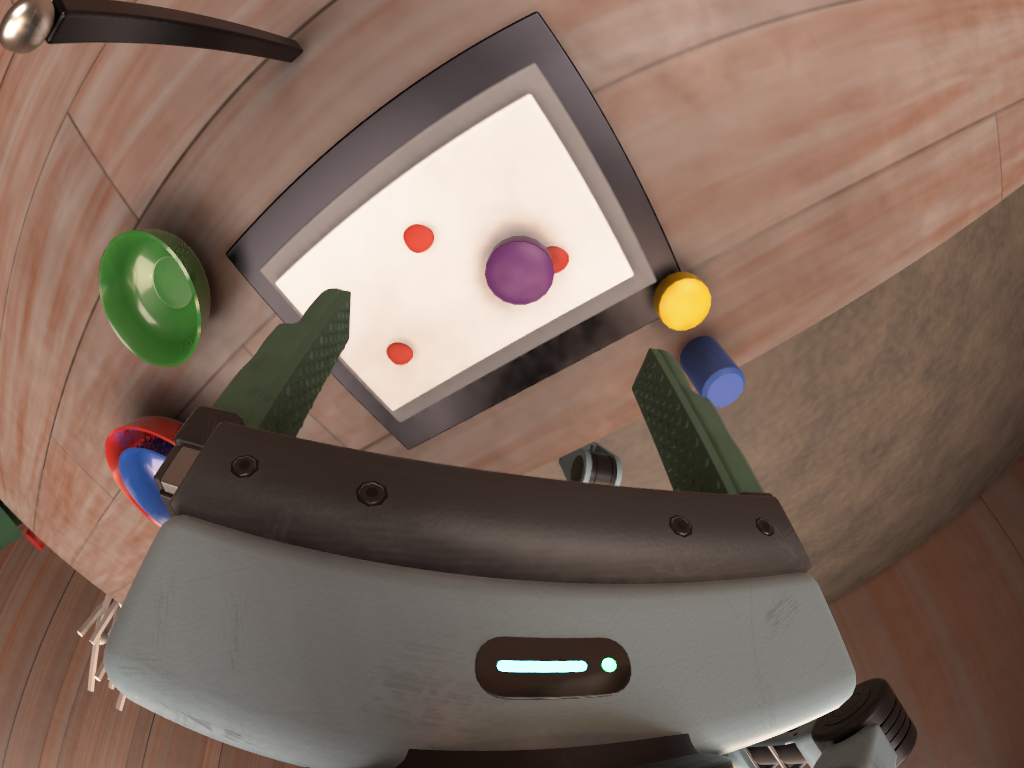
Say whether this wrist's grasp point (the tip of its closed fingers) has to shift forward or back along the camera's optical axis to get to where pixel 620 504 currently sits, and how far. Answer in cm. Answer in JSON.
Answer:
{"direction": "back", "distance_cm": 8.5}

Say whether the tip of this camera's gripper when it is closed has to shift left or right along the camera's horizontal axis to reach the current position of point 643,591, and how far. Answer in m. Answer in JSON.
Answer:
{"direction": "right", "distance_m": 0.023}

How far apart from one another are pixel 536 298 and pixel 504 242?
3.8 centimetres

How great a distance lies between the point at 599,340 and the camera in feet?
0.980

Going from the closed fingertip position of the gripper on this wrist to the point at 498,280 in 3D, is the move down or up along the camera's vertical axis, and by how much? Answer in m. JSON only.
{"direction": "up", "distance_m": 0.044}

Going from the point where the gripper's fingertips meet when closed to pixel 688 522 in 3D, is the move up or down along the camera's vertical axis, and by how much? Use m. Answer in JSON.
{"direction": "down", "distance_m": 0.039}

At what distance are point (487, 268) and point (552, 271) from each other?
0.122ft

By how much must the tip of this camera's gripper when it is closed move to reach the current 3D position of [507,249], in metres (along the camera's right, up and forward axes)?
(0.002, 0.059, 0.075)

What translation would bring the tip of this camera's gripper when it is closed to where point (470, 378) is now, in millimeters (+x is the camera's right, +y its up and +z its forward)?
(-26, -11, 152)

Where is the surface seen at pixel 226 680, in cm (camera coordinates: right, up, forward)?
(-3.0, -3.1, 3.0)

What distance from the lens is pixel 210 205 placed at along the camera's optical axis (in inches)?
8.92

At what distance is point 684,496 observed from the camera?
7.2cm

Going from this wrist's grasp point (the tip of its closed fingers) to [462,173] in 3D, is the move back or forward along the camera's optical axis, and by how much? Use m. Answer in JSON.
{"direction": "forward", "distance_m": 0.065}

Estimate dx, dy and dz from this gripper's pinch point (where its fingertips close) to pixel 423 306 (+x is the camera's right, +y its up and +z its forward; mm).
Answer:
(-53, 34, 112)

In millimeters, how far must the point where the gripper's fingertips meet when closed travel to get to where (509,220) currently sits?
115

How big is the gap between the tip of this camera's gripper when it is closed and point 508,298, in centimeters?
9.9

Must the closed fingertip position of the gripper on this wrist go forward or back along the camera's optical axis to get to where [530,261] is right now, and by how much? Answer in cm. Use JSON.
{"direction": "forward", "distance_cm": 7.8}

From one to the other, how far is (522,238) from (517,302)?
3.8cm

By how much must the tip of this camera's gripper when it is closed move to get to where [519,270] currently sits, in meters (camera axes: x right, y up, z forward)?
(0.008, 0.049, 0.081)

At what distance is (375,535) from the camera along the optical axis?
52mm
